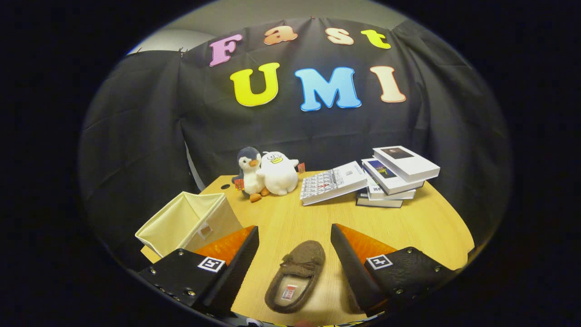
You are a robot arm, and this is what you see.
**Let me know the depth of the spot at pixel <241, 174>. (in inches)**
23.2 in

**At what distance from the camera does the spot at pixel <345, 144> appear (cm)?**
81.1 cm

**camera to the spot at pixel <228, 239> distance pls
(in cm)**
10.6 cm

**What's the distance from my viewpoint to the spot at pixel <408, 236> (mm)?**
278 mm

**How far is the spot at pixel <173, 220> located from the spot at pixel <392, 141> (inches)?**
44.0 in

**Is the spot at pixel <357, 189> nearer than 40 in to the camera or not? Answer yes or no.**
yes

